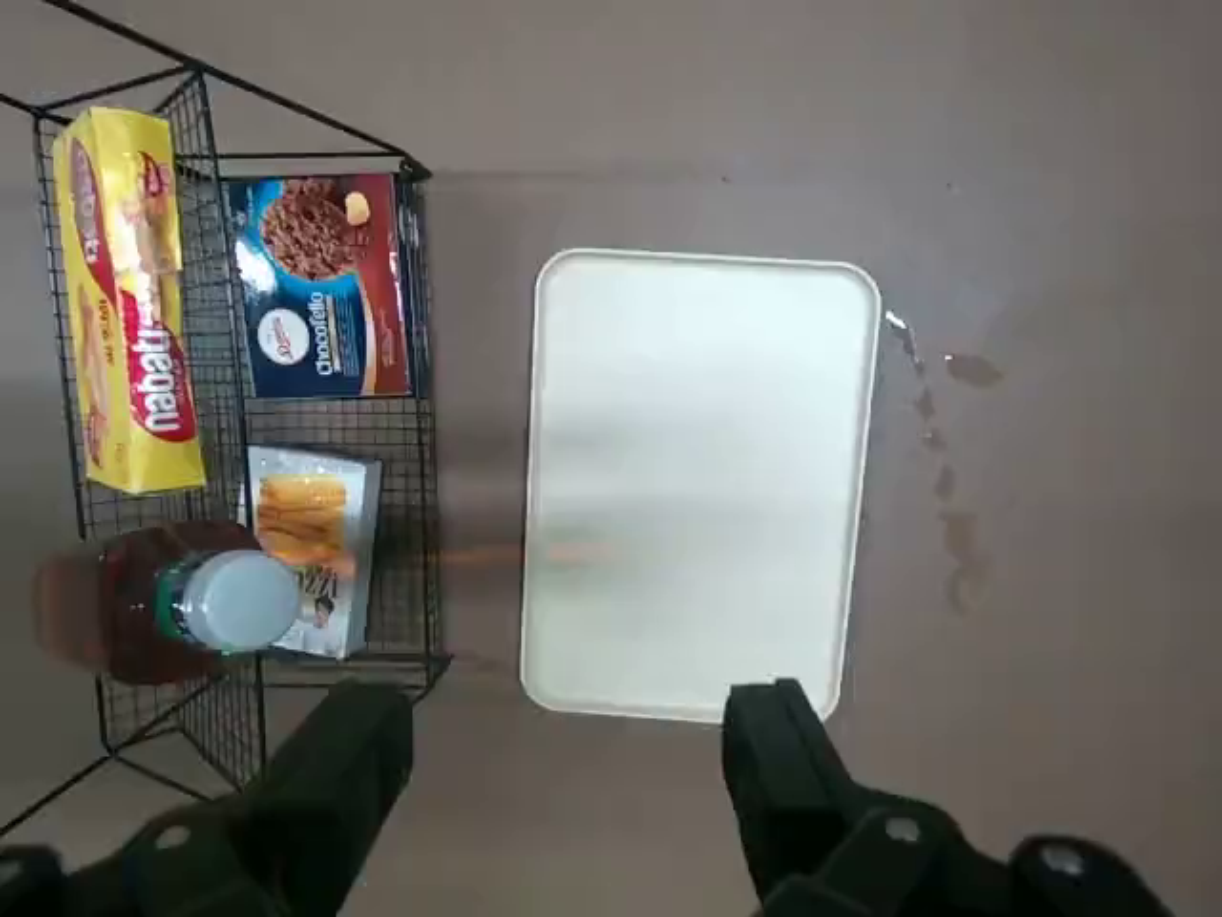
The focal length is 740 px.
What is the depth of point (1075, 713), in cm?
61.7
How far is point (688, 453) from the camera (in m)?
0.597
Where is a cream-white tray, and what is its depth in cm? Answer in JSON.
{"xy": [695, 476], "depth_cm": 60.0}
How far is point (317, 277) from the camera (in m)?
0.529
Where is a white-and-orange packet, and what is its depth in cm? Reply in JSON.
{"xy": [314, 545], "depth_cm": 57.0}
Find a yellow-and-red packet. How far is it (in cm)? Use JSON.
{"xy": [132, 306], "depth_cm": 37.7}
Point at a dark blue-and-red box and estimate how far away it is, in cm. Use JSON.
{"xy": [327, 285], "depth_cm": 53.0}
